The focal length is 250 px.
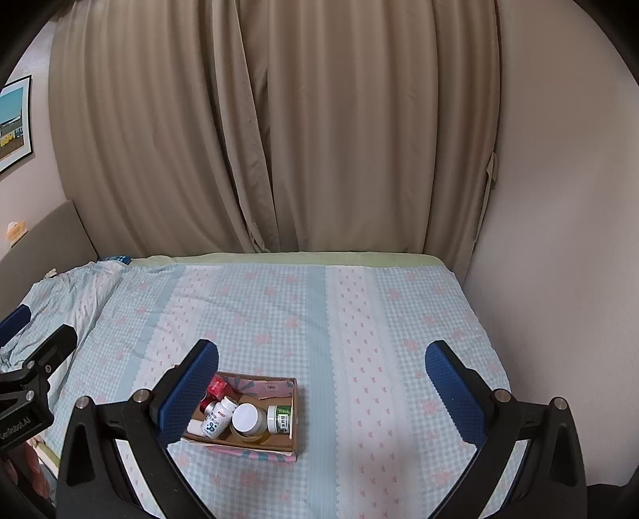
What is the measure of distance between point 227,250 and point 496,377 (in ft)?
3.830

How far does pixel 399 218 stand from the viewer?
3.197 feet

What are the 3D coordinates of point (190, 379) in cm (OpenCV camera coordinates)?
(-4.9, 4.1, 7.7)

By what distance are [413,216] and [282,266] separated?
57.9 centimetres

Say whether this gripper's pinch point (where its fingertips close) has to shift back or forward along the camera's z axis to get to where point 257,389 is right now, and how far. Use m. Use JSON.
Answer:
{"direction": "forward", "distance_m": 0.394}

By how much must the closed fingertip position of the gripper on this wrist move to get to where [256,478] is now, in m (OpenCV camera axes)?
(-0.140, 0.417, 0.252)

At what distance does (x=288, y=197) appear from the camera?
95.1 centimetres

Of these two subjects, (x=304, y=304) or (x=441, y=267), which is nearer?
(x=304, y=304)

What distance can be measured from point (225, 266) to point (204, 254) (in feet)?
0.697

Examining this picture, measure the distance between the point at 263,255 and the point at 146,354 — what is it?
622 millimetres

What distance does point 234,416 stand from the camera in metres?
0.442

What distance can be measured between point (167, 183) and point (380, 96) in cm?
88.8

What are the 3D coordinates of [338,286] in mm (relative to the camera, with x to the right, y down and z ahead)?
(64, 49, 863)

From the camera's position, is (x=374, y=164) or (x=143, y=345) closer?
(x=143, y=345)

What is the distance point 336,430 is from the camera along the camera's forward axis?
0.485m

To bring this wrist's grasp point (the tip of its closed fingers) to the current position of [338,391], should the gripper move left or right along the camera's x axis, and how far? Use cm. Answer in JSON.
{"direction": "right", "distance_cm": 4.6}

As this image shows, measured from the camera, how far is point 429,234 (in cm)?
103.3

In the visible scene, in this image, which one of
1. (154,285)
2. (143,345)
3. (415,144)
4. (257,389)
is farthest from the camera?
(154,285)

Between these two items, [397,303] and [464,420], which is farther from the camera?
[397,303]

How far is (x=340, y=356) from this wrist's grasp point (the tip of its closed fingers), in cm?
56.1

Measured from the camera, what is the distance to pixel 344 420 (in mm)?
505

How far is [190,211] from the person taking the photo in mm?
941

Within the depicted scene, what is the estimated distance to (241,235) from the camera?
1.019m

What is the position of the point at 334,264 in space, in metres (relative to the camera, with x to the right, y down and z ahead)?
(0.057, -0.028, 0.952)

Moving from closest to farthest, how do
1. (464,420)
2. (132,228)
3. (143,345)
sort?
1. (464,420)
2. (143,345)
3. (132,228)

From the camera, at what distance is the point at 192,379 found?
79 mm

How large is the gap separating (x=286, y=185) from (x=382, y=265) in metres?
0.493
